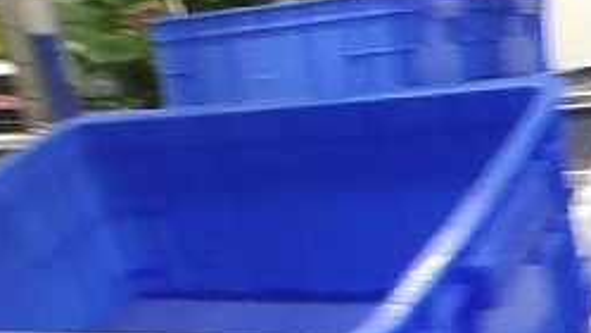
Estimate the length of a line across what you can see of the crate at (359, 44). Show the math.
True size ≈ 57.9 cm
Edges: (159, 68), (541, 23)
Size in pixels = √((541 − 159)² + (68 − 23)²) = 385 px
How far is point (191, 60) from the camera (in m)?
1.620
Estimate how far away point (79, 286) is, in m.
0.917
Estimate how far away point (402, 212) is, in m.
0.797
